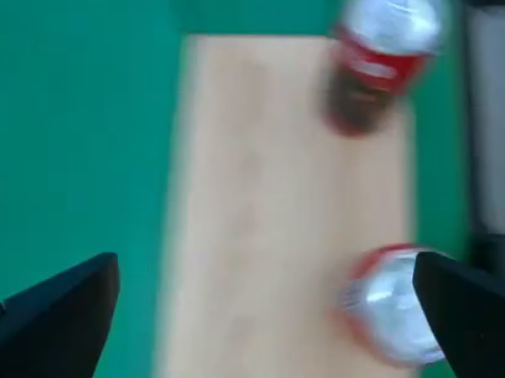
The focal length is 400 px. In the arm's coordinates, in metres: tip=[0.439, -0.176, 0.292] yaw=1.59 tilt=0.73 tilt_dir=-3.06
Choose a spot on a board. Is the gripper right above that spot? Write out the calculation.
Board: pixel (289, 195)
Going straight down, the gripper lands at: (260, 330)
Gap right in the picture: about 0.029 m
Gap up in the picture: about 0.112 m
Picture right, in the arm's axes = (cos(yaw), sin(yaw)) = (cos(1.59), sin(1.59)) = (-0.019, 1.000)
Picture up, in the arm's axes = (-sin(yaw), cos(yaw)) = (-1.000, -0.019)
Move = gap right * picture right + gap up * picture up = 0.029 * (-0.019, 1.000) + 0.112 * (-1.000, -0.019) = (-0.113, 0.027) m
Target = tip + move = (0.439, -0.176) + (-0.113, 0.027) = (0.326, -0.149) m
Distance to move = sqrt((-0.113)^2 + 0.027^2) = 0.116 m
Lined up (within 0.02 m)? 0.116 >= 0.02, so no
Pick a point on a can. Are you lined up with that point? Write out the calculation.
Can: pixel (391, 25)
Going straight down, the gripper lands at: (260, 330)
Gap right in the picture: about 0.086 m
Gap up in the picture: about 0.171 m
Picture right, in the arm's axes = (cos(yaw), sin(yaw)) = (cos(1.59), sin(1.59)) = (-0.019, 1.000)
Picture up, in the arm's axes = (-sin(yaw), cos(yaw)) = (-1.000, -0.019)
Move = gap right * picture right + gap up * picture up = 0.086 * (-0.019, 1.000) + 0.171 * (-1.000, -0.019) = (-0.173, 0.083) m
Target = tip + move = (0.439, -0.176) + (-0.173, 0.083) = (0.266, -0.093) m
Distance to move = sqrt((-0.173)^2 + 0.083^2) = 0.192 m
Lined up (within 0.02 m)? 0.192 >= 0.02, so no
